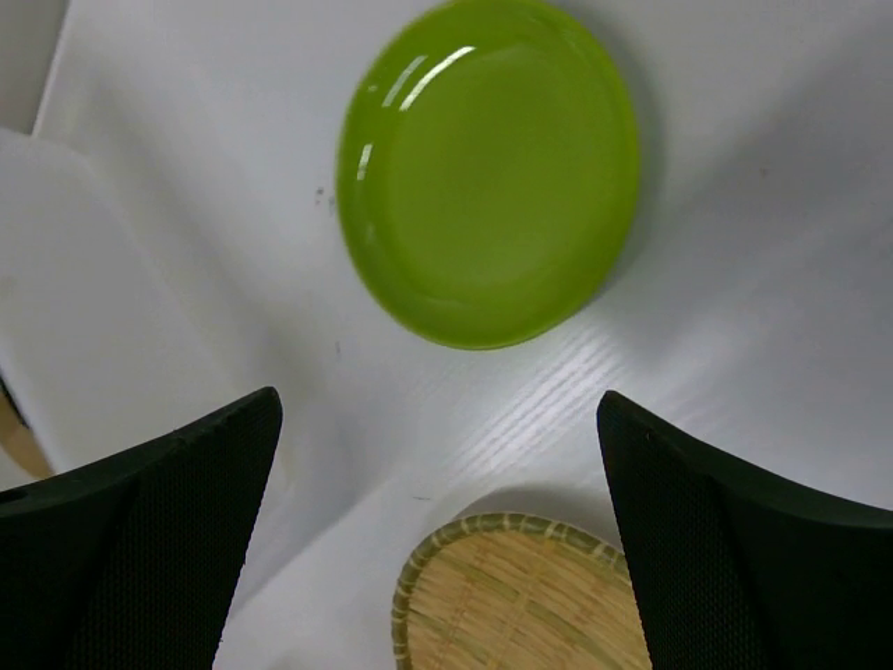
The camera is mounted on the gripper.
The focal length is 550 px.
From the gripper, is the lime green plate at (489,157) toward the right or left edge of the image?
right

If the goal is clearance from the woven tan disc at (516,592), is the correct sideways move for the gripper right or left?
left

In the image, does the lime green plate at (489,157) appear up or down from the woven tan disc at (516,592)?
up

